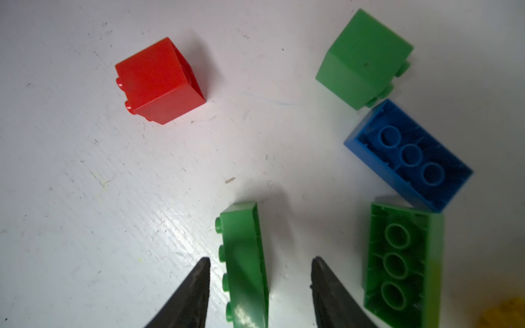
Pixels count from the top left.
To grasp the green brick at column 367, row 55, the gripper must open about 3.9 cm.
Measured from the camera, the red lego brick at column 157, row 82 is 11.3 cm away.
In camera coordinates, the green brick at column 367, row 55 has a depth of 10.6 cm.
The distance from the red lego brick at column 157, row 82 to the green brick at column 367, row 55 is 12.5 cm.
